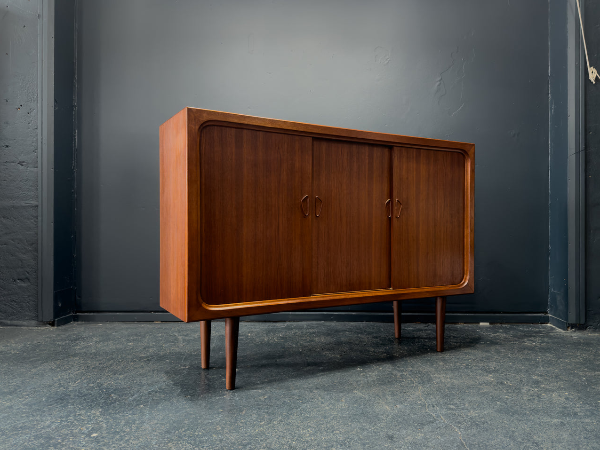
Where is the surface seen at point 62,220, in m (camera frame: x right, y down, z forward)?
(-1.49, -0.03, 2.34)

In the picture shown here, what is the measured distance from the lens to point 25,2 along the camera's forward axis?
92.1 inches

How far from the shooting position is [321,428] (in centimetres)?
109

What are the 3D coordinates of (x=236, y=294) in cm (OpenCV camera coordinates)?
(-24, 26, 139)

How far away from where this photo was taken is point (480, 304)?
2350mm

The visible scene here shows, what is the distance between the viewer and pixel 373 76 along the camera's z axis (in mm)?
2413

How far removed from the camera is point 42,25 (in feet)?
7.61

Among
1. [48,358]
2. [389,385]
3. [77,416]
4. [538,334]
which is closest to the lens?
[77,416]

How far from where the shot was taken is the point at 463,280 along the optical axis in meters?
1.84

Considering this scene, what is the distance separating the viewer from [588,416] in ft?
3.69

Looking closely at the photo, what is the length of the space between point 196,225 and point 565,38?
2516mm

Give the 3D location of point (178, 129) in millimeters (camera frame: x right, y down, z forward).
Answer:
(-444, -352, 1358)

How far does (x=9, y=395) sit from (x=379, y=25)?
8.86 ft

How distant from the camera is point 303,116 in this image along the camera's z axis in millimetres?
2422

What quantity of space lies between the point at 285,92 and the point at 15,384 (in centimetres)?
204

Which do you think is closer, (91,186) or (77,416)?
(77,416)

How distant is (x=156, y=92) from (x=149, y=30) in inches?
16.2

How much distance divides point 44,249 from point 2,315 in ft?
1.55

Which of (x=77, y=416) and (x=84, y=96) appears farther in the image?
(x=84, y=96)

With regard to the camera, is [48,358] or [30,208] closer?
[48,358]

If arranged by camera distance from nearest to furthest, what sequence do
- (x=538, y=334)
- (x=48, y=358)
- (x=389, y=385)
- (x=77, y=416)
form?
(x=77, y=416), (x=389, y=385), (x=48, y=358), (x=538, y=334)

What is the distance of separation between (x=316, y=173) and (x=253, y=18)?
1470mm

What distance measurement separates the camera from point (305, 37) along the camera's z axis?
7.92 ft
